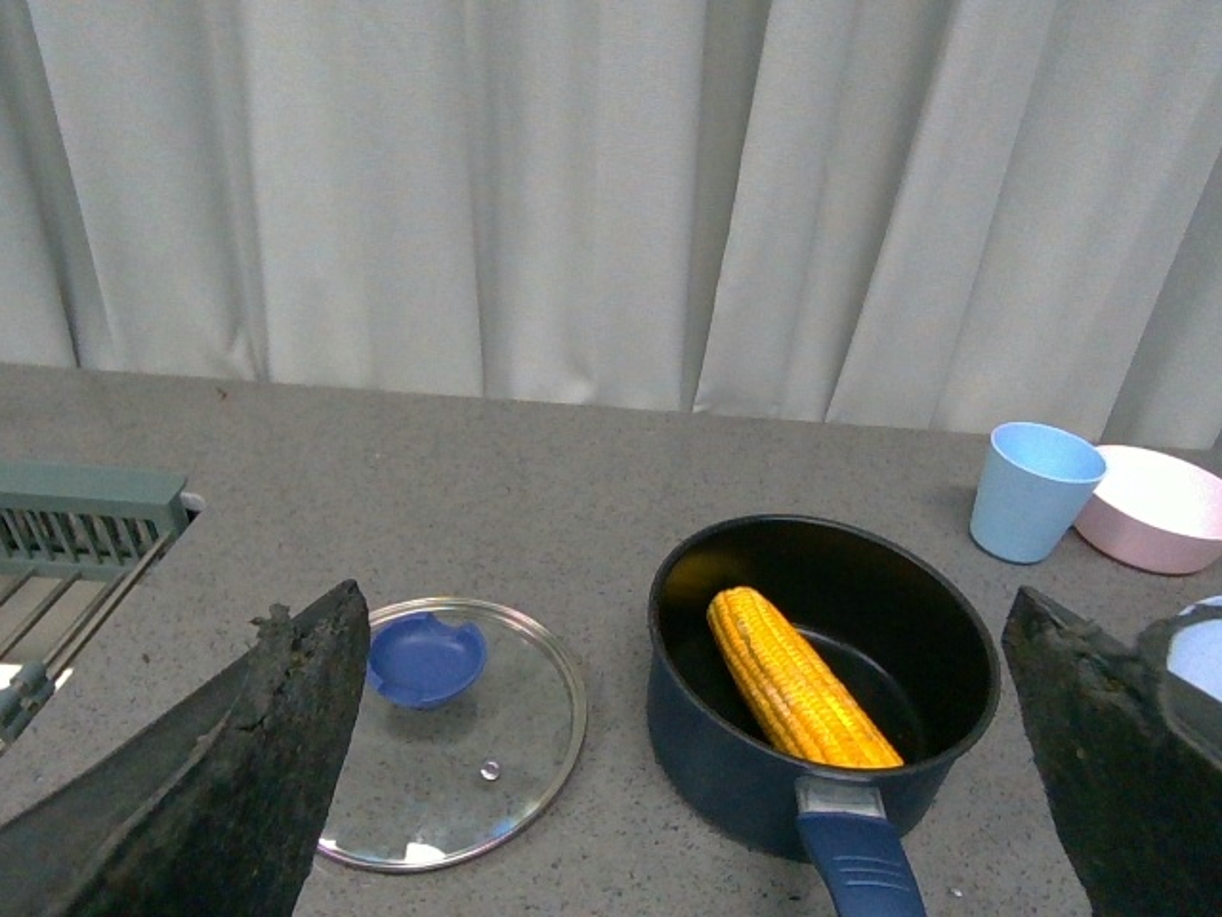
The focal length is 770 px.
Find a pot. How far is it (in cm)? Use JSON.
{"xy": [892, 629], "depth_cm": 43.5}
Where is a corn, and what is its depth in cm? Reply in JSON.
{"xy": [808, 715], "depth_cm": 35.8}
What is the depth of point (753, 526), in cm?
43.8
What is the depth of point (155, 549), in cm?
56.0
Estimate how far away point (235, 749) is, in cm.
6.9
